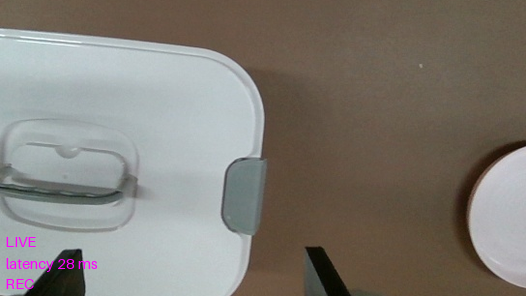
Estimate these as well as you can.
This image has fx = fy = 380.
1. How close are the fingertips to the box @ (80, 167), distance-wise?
19.3 centimeters
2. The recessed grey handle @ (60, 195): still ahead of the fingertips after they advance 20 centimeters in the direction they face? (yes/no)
no
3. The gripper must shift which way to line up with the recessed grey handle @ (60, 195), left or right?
left
